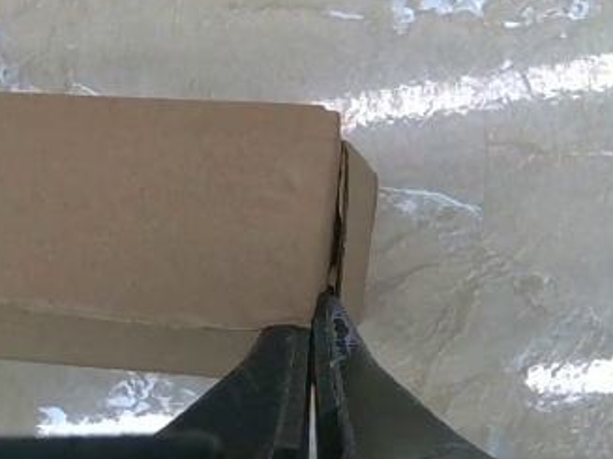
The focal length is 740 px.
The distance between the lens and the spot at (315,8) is 240mm.
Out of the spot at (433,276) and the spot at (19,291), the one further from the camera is the spot at (433,276).
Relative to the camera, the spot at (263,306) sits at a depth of 131mm.
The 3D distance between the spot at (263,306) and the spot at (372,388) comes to 38mm.
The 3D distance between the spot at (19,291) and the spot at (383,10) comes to 153mm.
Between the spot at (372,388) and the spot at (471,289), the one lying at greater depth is the spot at (471,289).
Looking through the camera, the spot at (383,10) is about 237mm away.
